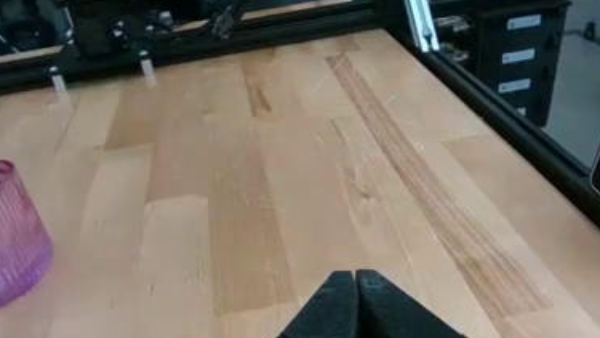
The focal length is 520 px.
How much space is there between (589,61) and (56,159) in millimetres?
2790

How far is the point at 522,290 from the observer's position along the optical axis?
11.04 inches

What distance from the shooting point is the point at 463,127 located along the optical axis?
0.443 metres

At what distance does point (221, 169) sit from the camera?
1.396ft

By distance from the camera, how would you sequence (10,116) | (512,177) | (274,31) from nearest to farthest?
(512,177) → (10,116) → (274,31)

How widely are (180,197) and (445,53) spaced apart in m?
0.345

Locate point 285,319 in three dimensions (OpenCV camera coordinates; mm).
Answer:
(-8, 83, 279)

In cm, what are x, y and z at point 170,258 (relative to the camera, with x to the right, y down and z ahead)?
(-8.5, 5.9, 33.5)

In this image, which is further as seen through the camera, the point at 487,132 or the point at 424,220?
the point at 487,132

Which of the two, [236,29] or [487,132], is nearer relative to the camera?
[487,132]

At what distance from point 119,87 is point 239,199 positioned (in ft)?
1.010

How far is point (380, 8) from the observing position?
2.216 feet

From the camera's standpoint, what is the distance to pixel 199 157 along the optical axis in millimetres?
446

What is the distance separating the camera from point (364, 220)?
0.348 meters

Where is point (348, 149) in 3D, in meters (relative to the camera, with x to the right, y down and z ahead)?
(0.039, -0.015, 0.429)

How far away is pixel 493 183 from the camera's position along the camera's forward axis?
0.367 m

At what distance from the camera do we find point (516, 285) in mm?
283

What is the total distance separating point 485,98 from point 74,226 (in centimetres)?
36.4

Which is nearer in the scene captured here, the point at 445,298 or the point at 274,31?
the point at 445,298

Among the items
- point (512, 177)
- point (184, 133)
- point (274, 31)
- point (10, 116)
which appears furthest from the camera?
point (274, 31)

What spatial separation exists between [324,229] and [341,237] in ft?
0.047

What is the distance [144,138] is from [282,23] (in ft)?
0.951

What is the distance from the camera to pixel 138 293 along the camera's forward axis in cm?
30.9
